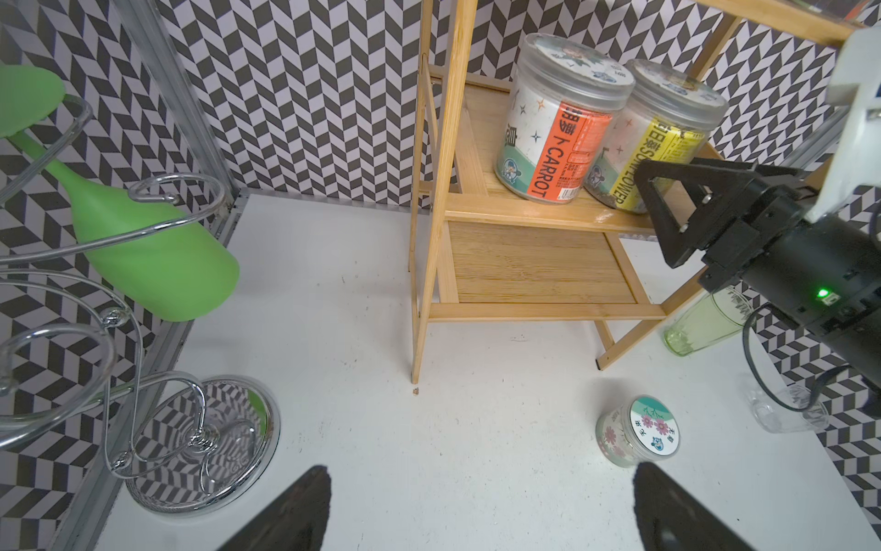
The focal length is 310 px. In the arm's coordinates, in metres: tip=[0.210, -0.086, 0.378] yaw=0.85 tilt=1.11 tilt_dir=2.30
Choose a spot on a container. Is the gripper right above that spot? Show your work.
Container: at (570, 90)
Going straight down, the gripper lands at: (401, 520)
Error right in the image ≈ 0.059 m
Error up in the image ≈ 0.198 m
Image right, in the arm's axes = (cos(yaw), sin(yaw)) = (cos(0.85), sin(0.85)) = (0.660, 0.751)
Image up, in the arm's axes = (-sin(yaw), cos(yaw)) = (-0.751, 0.660)
Move = error right × image right + error up × image up = 0.059 × (0.660, 0.751) + 0.198 × (-0.751, 0.660) = (-0.110, 0.175) m
Target = tip + move = (0.210, -0.086) + (-0.110, 0.175) = (0.100, 0.089) m
Length of the move = √((-0.110)² + 0.175²) = 0.207 m
Lined up (within 0.02 m)? 0.207 ≥ 0.02, so no
